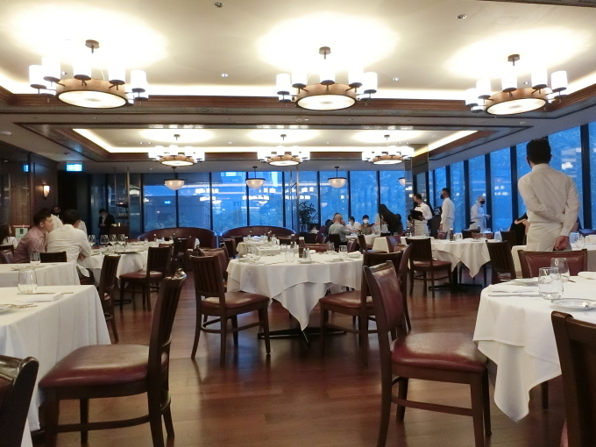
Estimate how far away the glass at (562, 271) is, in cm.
220.0
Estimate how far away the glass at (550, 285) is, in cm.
171.0
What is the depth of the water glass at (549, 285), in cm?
171.0
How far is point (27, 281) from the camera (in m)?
2.247
